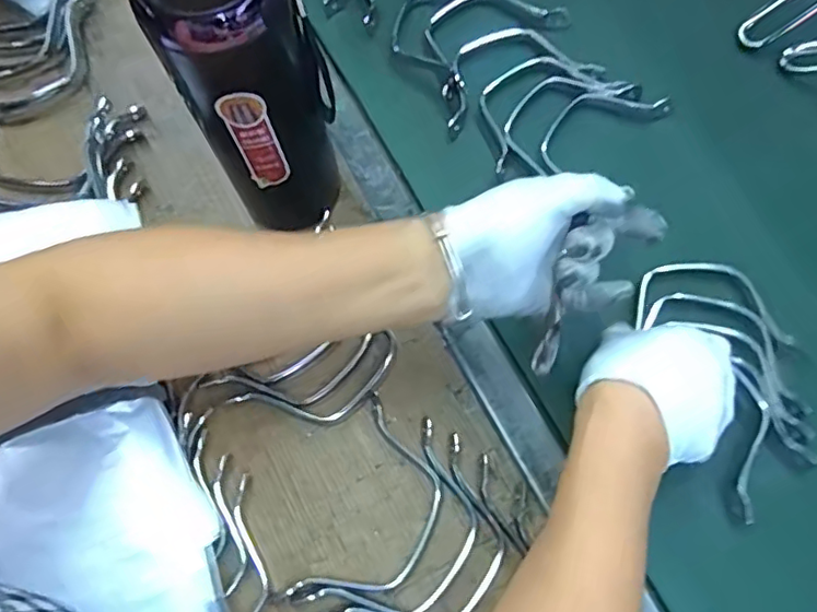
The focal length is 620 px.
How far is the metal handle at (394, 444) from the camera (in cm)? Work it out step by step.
Opposite edges: (379, 399), (288, 599)
Real span ≈ 14.5 cm
Span in pixels = √((379 − 288)² + (599 − 399)²) = 220 px
Depth = focal length × real span ÷ span in pixels = 620 × 14.5 ÷ 220 = 40.9 cm
